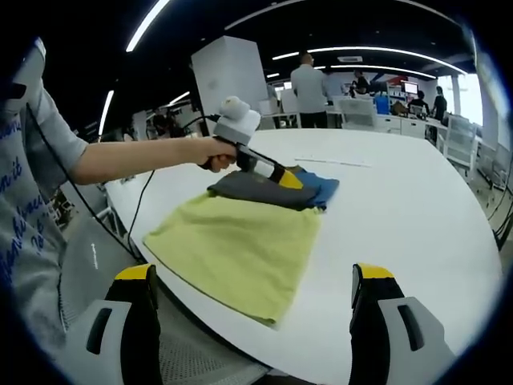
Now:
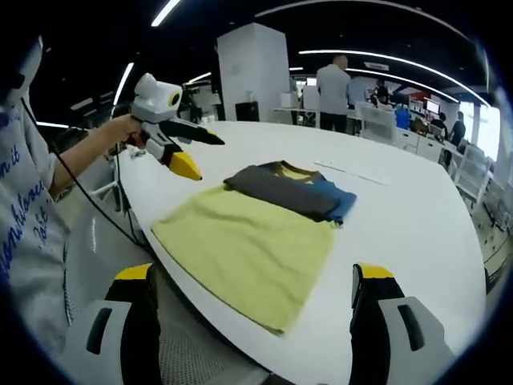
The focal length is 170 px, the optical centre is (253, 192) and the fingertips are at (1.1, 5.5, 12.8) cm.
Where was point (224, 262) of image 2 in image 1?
[212, 262]
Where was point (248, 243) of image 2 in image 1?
[235, 241]
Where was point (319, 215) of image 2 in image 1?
[301, 204]
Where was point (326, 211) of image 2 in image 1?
[308, 199]
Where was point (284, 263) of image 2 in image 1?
[270, 254]
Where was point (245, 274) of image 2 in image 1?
[233, 270]
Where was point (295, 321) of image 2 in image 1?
[286, 309]
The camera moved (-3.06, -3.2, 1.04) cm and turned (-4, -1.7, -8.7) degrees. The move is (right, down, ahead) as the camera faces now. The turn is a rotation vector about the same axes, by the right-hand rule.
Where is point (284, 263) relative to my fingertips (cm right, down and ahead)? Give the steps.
Match in image 1: (270, 254)
Lens distortion: too large to triangulate
Depth: about 26.4 cm
Right of the camera: about 5.1 cm
Down from the camera: about 11.8 cm
From the fingertips = (right, down, depth) - fingertips = (5.1, 11.8, 26.4) - (1.1, 5.5, 12.8) = (4.0, 6.3, 13.6) cm
Between the fingers? no
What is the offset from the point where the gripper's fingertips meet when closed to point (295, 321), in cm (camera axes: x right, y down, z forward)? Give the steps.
Match in image 1: (286, 309)
Lens distortion: too large to triangulate
Depth: about 17.7 cm
Right of the camera: about 5.6 cm
Down from the camera: about 17.5 cm
From the fingertips = (right, down, depth) - fingertips = (5.6, 17.5, 17.7) - (1.1, 5.5, 12.8) = (4.5, 12.0, 4.9) cm
Between the fingers? no
